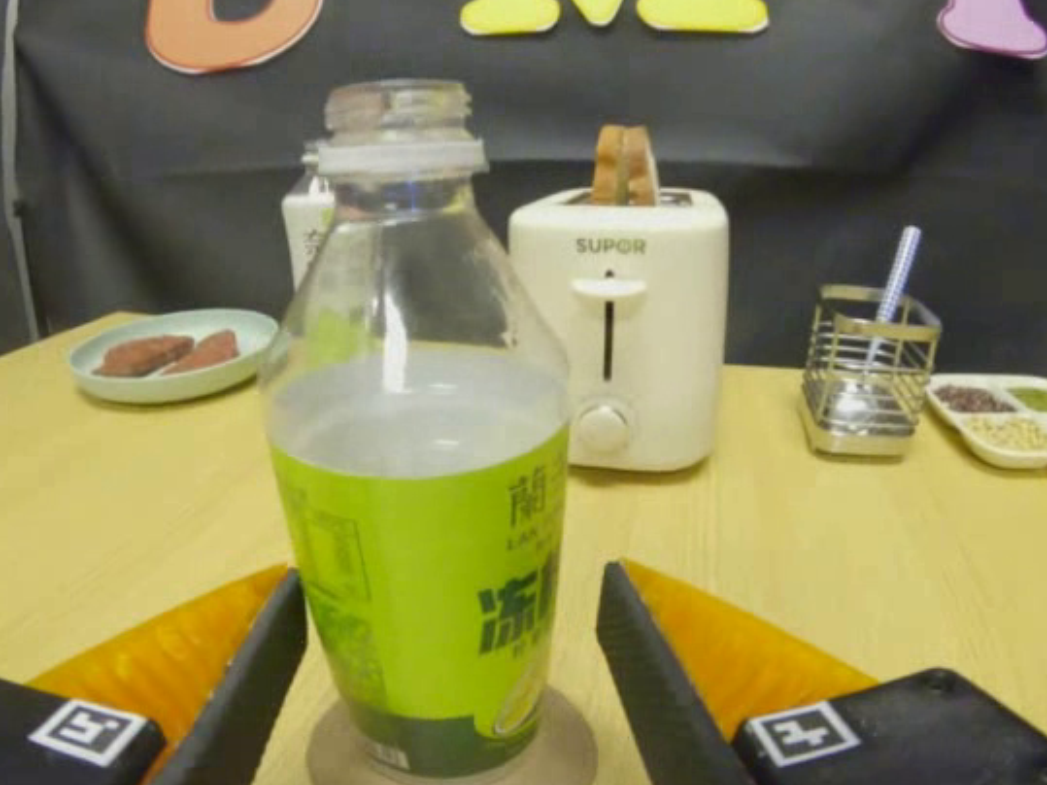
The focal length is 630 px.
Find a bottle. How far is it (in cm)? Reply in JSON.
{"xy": [412, 362], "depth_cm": 11.0}
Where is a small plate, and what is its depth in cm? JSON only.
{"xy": [214, 319], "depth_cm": 62.9}
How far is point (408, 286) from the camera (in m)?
0.112
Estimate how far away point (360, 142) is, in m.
0.113
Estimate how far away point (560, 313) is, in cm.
34.0
